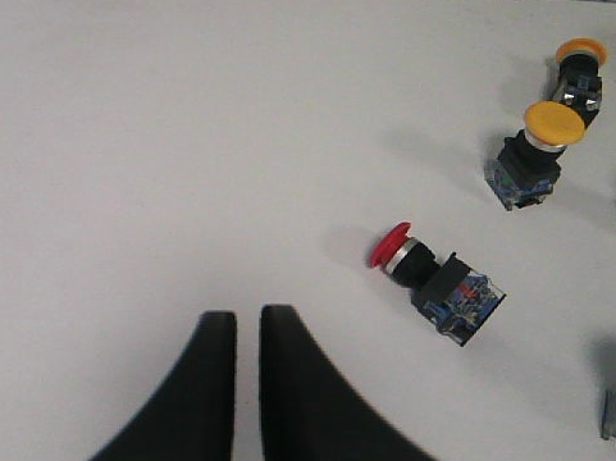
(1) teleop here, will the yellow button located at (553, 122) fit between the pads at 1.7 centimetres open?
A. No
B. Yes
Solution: A.
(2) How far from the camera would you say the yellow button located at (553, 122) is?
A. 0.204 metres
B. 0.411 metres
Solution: B.
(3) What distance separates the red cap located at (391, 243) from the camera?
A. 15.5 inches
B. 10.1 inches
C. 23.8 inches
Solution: A.
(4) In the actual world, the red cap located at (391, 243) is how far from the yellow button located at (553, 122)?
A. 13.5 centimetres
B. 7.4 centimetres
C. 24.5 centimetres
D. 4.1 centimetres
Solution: A.
